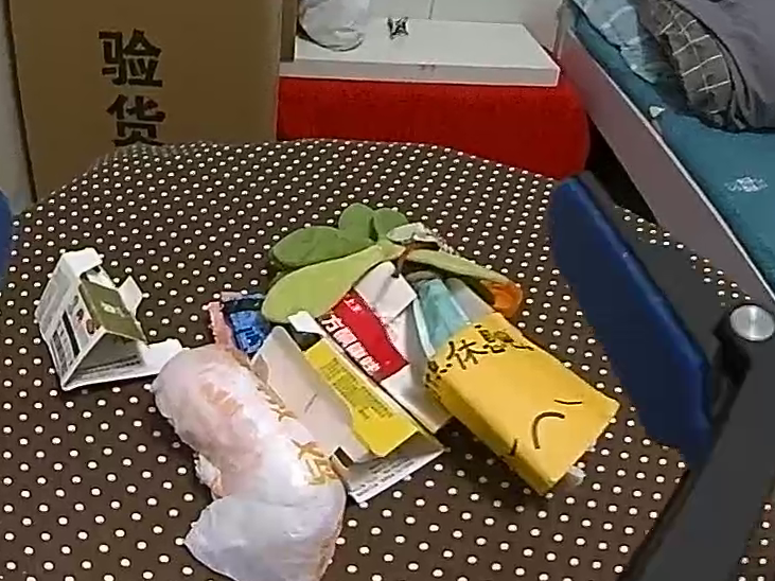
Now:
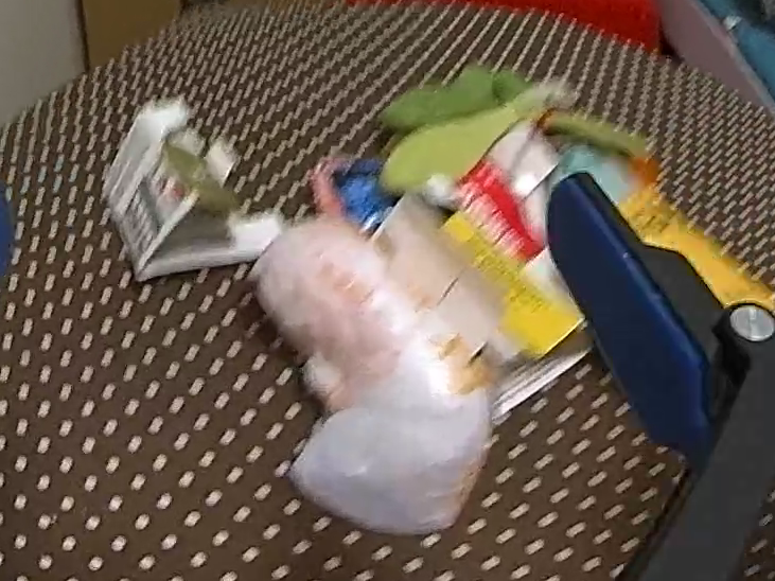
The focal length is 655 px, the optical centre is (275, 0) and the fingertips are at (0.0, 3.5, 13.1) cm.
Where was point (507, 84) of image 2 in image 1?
[383, 221]
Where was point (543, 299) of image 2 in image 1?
[388, 410]
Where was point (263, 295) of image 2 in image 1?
[160, 405]
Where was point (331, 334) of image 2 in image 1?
[211, 437]
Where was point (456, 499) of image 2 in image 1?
[317, 567]
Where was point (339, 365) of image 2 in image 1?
[217, 462]
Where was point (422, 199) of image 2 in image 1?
[291, 330]
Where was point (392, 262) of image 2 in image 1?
[263, 381]
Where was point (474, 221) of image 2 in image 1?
[339, 345]
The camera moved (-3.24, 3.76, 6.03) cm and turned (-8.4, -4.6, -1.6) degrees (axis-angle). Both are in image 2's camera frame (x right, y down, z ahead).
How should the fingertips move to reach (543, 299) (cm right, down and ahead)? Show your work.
Same point in image 1: (388, 410)
Lens distortion: too large to triangulate
Estimated depth ~ 20.7 cm
Right of the camera ~ 9.8 cm
Down from the camera ~ 10.9 cm
From the fingertips = (right, down, depth) - fingertips = (9.8, 10.9, 20.7) - (0.0, 3.5, 13.1) = (9.8, 7.4, 7.6) cm
Would closing now pinch that exact spot? no
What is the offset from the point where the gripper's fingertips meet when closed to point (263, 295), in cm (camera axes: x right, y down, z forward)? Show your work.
Same point in image 1: (160, 405)
Lens distortion: too large to triangulate
Estimated depth ~ 23.2 cm
Right of the camera ~ -0.5 cm
Down from the camera ~ 11.2 cm
From the fingertips = (right, down, depth) - fingertips = (-0.5, 11.2, 23.2) - (0.0, 3.5, 13.1) = (-0.5, 7.7, 10.1) cm
Would closing now pinch that exact spot? no
